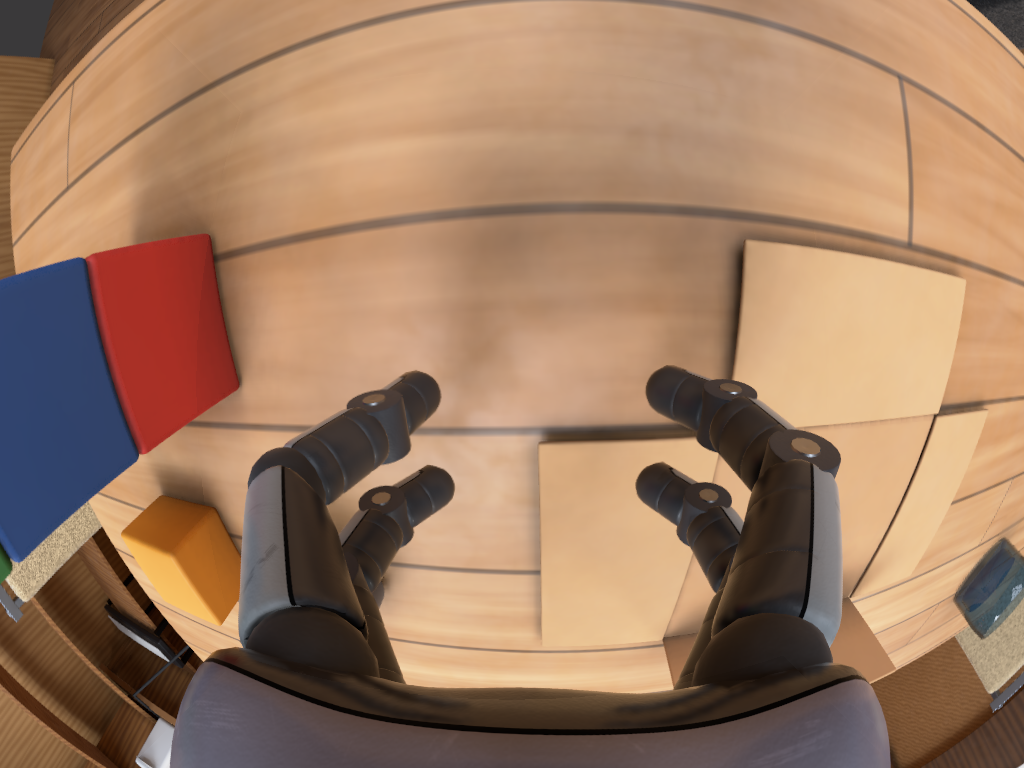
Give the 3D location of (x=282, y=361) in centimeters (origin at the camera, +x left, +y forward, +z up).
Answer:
(12.0, 18.6, 1.2)

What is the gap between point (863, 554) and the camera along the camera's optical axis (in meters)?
0.205

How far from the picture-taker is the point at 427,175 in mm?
148

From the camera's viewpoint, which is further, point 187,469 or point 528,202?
point 187,469

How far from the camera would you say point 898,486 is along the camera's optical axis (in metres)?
0.180

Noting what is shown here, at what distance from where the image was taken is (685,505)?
0.114m

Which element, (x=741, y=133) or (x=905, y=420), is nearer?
(x=741, y=133)

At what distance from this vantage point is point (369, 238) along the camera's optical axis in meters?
0.160

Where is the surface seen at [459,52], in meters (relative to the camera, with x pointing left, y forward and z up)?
(0.022, 0.126, 0.138)

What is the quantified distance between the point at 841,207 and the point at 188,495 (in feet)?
1.515

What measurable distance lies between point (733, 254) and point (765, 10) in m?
0.129

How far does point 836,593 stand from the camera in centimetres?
3.6

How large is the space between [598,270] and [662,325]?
0.122 ft

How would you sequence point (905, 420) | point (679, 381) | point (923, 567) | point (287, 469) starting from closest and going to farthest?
point (287, 469) → point (679, 381) → point (905, 420) → point (923, 567)

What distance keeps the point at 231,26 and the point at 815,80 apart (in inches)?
11.71

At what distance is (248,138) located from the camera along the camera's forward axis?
142 millimetres

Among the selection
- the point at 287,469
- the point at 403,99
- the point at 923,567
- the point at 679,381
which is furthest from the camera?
the point at 923,567

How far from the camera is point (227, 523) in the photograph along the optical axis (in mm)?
243

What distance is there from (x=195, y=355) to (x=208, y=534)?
0.157 m

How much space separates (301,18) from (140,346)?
0.171 metres

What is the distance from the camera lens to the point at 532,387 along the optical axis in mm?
180

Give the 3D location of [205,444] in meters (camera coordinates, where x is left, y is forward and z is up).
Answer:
(0.207, 0.215, -0.041)

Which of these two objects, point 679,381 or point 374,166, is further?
point 374,166
